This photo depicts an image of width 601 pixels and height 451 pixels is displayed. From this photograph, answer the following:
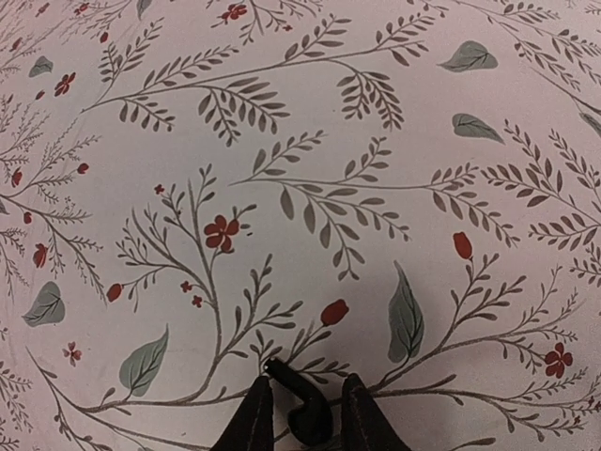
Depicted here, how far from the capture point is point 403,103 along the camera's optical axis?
0.116 metres

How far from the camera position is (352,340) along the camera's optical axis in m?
0.099

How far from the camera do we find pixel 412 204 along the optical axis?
107 millimetres

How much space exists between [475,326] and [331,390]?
54 millimetres

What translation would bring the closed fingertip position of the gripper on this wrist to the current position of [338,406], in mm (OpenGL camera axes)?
(11, -8, 0)

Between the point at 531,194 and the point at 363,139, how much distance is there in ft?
0.235

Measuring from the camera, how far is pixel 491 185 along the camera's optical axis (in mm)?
106

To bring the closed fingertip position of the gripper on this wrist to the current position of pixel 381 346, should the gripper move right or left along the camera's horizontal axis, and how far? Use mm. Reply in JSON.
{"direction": "right", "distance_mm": 25}

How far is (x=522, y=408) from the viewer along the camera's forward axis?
0.086 m

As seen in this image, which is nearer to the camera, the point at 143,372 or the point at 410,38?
the point at 143,372

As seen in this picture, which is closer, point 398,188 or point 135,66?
point 398,188

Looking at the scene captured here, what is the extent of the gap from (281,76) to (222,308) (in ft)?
0.308

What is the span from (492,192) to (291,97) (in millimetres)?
86

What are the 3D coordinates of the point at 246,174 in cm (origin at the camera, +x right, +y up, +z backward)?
(-2.0, 1.8, -11.5)

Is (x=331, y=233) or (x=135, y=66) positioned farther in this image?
(x=135, y=66)

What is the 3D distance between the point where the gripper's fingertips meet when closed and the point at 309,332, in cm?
1.8

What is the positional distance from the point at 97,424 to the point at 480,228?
0.171 m

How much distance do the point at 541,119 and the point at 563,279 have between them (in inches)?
2.76

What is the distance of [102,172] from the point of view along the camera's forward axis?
12.2 centimetres

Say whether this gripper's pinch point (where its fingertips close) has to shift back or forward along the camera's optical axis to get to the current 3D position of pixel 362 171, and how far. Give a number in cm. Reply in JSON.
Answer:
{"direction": "forward", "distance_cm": 1.8}

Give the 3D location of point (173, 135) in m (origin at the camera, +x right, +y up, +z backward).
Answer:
(-0.053, 0.036, -0.122)

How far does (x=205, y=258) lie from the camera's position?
109 millimetres

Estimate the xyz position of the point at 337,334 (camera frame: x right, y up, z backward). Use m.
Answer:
(0.012, -0.036, -0.100)

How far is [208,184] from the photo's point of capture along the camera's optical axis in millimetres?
115

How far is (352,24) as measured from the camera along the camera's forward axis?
0.420ft
